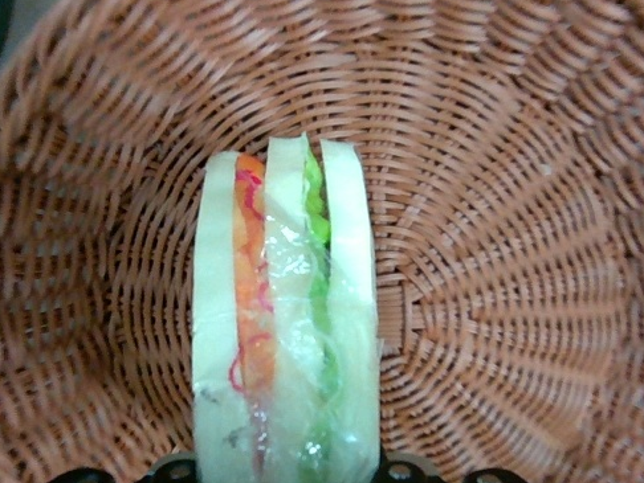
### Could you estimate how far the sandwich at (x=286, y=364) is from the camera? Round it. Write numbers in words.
thirteen centimetres

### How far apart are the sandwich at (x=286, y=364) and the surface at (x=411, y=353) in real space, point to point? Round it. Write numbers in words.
nine centimetres

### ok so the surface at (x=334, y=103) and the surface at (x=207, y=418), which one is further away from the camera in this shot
the surface at (x=334, y=103)

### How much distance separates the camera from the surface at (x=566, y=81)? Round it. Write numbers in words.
nineteen centimetres

